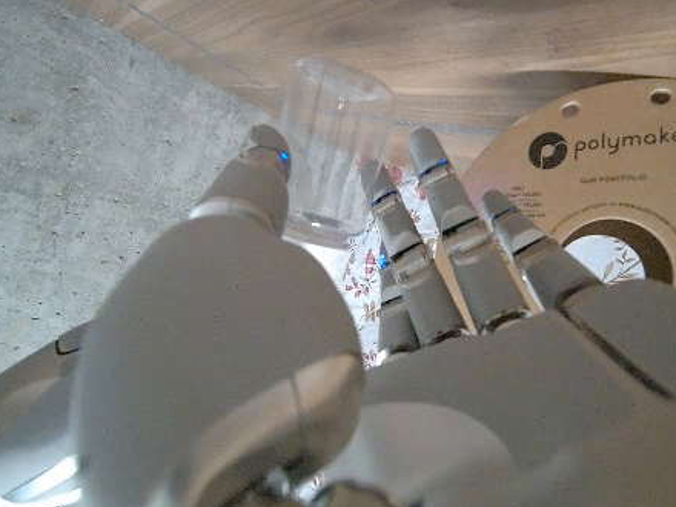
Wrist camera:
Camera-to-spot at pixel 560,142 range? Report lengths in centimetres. Along the camera's viewing axis, the spot at pixel 560,142 is 18.6 centimetres out.
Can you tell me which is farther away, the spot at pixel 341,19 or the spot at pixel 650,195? Between the spot at pixel 341,19 and the spot at pixel 650,195, the greater distance from the camera belongs to the spot at pixel 341,19.
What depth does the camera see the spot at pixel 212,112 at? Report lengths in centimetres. In this image, the depth of the spot at pixel 212,112 is roughly 76.7 centimetres.
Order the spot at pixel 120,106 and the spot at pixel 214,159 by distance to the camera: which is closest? Weighing the spot at pixel 120,106 against the spot at pixel 214,159 for camera distance, the nearer is the spot at pixel 120,106.
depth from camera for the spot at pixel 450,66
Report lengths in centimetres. The depth at the spot at pixel 450,66 is 25.2 centimetres.
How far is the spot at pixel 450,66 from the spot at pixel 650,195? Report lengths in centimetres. The segment joining the spot at pixel 450,66 and the spot at pixel 650,195 has a length of 15.7 centimetres.
